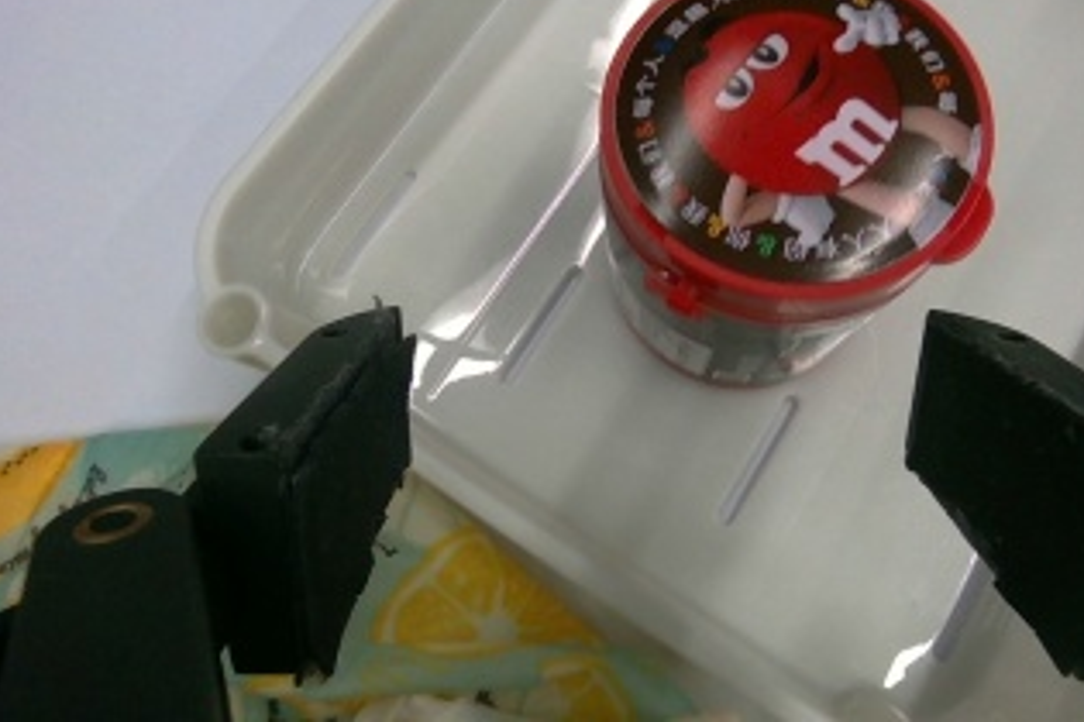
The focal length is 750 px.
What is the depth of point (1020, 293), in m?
0.186
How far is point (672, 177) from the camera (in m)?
0.118
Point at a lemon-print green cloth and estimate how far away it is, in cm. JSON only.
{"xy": [466, 641], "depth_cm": 14.0}
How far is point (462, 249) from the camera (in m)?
0.200
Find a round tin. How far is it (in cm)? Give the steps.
Location: (796, 104)
Edge pixels: (603, 189), (989, 144)
Apparent size = √((989 − 603)² + (189 − 144)²) = 389 px
Real size ≈ 6.2 cm
Depth = focal length × real size / apparent size = 750 × 6.2 / 389 = 12.0 cm
